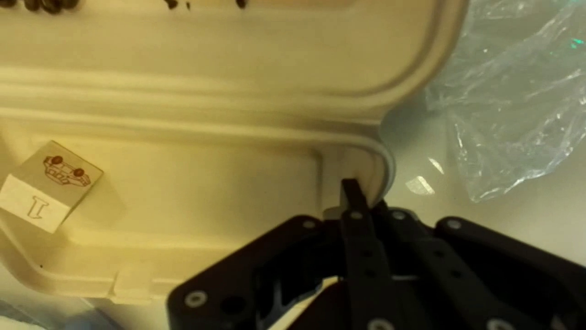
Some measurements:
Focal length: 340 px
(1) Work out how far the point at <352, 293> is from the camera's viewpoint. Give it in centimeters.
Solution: 7.9 cm
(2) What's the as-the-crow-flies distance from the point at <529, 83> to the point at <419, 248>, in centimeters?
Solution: 20.7 cm
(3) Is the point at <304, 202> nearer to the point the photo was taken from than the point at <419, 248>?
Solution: no
